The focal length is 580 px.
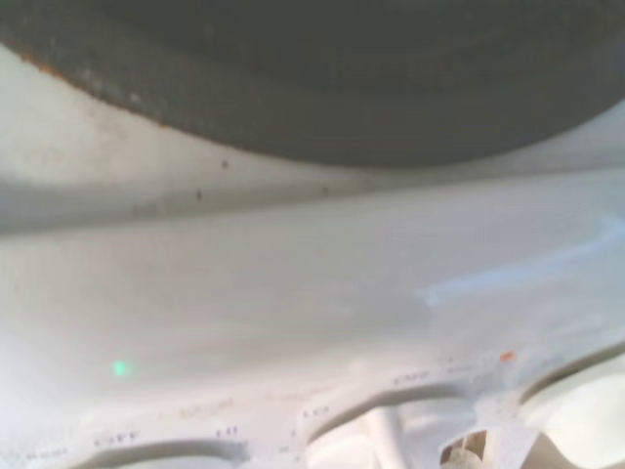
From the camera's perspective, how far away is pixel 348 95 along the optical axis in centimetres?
12.4

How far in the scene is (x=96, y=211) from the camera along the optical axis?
0.11 meters

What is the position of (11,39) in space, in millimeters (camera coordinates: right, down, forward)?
(-59, -38, 112)

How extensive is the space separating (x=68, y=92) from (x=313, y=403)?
8.8cm

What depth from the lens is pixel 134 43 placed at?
0.373ft

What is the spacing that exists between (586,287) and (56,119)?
12.2 centimetres

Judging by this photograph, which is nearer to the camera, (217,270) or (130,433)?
(217,270)

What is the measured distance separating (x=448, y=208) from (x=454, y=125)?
19 millimetres

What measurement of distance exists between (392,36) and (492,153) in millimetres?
36

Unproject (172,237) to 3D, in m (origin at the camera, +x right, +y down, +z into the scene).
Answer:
(-0.027, 0.000, 0.105)

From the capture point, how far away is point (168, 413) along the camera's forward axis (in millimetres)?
125

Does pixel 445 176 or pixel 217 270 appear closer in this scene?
pixel 217 270

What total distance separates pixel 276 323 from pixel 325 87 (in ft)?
0.17

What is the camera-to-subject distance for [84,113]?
114 millimetres

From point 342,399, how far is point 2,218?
3.37 inches

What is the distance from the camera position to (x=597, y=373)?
174mm

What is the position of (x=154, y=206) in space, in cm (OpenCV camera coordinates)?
(-3.2, -0.6, 11.4)

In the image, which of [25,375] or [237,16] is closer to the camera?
[25,375]

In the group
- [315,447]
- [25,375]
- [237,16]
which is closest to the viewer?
[25,375]

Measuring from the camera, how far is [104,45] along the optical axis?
0.370 ft

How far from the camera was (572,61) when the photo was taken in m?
0.14

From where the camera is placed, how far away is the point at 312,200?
0.12 m

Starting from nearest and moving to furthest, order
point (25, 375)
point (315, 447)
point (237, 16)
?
point (25, 375)
point (237, 16)
point (315, 447)
